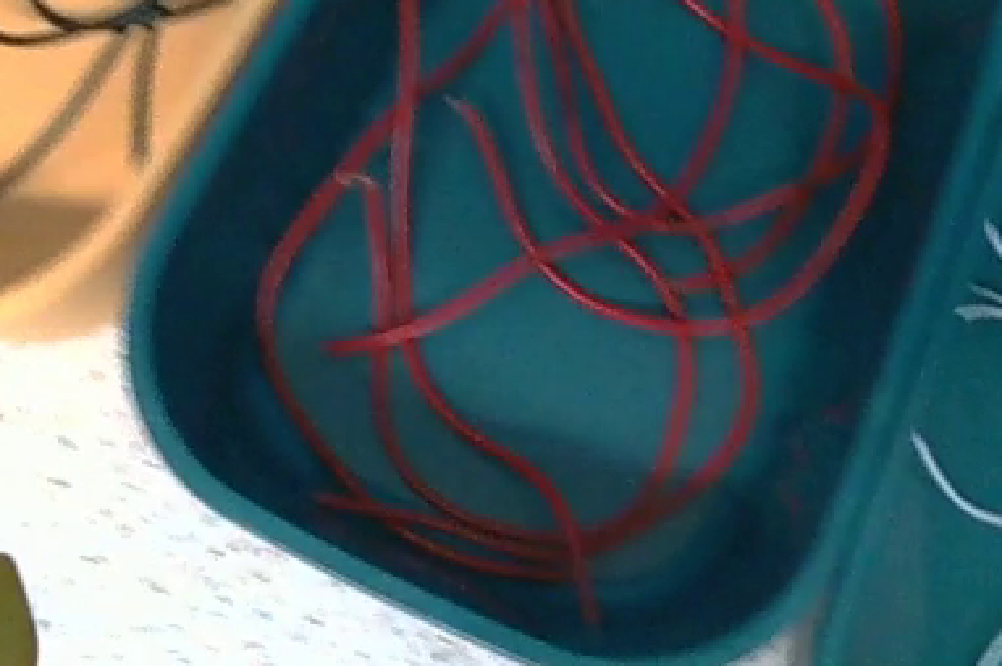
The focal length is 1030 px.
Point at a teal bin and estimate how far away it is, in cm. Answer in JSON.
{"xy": [575, 391], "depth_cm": 28.0}
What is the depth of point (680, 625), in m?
0.232
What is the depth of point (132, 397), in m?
0.216
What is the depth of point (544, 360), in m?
0.283
